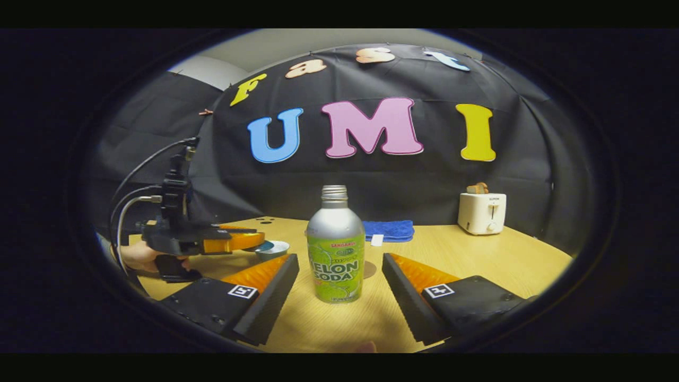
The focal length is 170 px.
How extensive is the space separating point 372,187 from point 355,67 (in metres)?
0.63

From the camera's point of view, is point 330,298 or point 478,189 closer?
point 330,298

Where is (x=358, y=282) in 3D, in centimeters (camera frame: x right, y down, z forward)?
(2.2, 12.0, 18.0)

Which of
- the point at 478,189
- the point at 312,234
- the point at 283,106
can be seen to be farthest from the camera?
the point at 283,106

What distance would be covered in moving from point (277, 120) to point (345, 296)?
2.588ft

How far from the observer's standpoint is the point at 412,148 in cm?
54.6

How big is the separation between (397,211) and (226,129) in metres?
0.98

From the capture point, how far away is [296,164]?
688 mm

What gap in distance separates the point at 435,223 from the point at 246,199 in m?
0.85

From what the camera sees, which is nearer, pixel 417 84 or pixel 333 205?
pixel 333 205

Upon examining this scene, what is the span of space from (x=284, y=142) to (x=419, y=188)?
593 mm

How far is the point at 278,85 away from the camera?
0.65 m

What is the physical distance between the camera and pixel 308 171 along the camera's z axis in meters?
0.68

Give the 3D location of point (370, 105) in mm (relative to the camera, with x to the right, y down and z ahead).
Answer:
(116, -395, 565)

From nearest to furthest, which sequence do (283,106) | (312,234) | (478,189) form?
(312,234) → (478,189) → (283,106)

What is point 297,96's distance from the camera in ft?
2.12

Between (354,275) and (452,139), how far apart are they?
615 millimetres

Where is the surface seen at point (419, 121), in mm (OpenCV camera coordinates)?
(292, -309, 521)

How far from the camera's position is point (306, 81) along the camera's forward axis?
62.6 centimetres

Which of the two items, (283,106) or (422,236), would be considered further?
(283,106)

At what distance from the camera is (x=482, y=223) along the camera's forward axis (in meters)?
0.36

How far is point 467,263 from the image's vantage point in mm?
240

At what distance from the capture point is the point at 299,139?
26.25 inches
